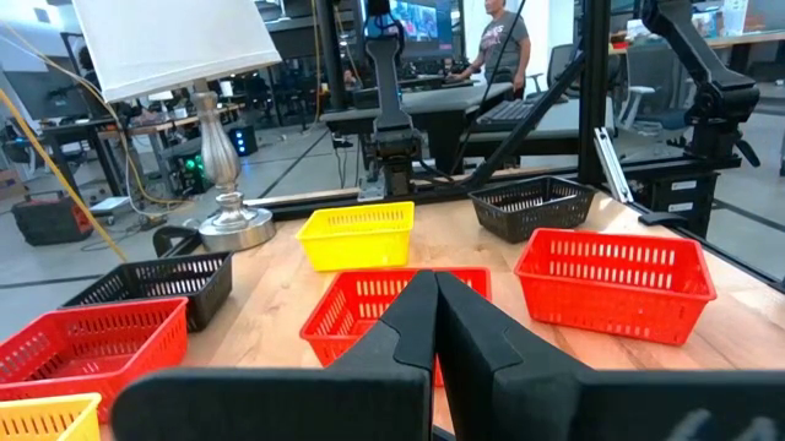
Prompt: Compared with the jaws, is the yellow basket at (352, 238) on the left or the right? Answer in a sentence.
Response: The yellow basket at (352, 238) is positioned to the gripper's left.

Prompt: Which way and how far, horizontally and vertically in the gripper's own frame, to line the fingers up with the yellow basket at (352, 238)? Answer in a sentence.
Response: To center the yellow basket at (352, 238) on the tool axis, the gripper moves 2.6 in to the left and 5.2 in down.

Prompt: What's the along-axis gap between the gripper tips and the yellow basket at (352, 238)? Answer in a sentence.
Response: Moving straight along its axis, the tool tip reaches the level of the yellow basket at (352, 238) after 14.6 in.

